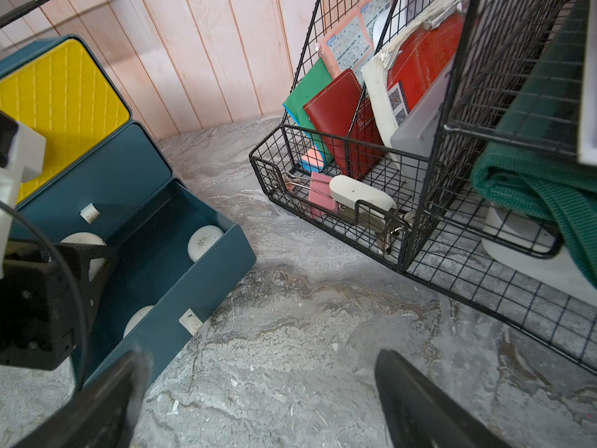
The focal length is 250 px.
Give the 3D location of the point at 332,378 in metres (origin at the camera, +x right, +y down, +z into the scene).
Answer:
(0.026, 0.118, 0.214)

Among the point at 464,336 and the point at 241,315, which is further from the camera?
the point at 241,315

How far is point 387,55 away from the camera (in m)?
0.219

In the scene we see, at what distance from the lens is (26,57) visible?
16.5cm

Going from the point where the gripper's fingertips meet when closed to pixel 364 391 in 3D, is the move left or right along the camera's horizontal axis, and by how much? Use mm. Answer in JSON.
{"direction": "right", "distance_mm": 63}

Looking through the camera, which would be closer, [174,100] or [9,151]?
[9,151]

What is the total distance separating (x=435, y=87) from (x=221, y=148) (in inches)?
13.51

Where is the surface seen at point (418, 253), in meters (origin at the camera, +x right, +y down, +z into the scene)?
(0.110, 0.026, 0.256)

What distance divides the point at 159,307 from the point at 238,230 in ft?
0.313

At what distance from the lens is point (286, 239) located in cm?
30.3

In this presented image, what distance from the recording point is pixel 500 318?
0.206 meters

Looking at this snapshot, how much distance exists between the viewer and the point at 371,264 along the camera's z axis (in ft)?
0.867

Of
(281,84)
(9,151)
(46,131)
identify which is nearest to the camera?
(9,151)

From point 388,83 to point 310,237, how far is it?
159 millimetres

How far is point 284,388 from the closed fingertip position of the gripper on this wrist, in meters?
0.145

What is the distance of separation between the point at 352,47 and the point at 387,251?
0.235m

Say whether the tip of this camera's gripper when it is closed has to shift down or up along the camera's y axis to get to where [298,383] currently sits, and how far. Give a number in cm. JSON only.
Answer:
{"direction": "down", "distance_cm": 7.7}

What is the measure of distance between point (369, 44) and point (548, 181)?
268mm

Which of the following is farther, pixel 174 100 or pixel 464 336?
pixel 174 100

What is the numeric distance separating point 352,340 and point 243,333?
103mm

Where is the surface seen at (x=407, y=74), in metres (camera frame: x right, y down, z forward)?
(0.097, -0.127, 0.242)

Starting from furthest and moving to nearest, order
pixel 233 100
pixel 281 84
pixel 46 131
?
pixel 233 100 > pixel 281 84 > pixel 46 131

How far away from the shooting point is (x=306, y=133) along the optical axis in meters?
0.300

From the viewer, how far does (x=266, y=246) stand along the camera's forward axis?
303 mm

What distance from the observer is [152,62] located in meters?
0.462

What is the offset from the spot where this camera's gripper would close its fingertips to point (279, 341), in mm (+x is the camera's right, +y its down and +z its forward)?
(-6, 54, 143)

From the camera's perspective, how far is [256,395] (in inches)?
8.49
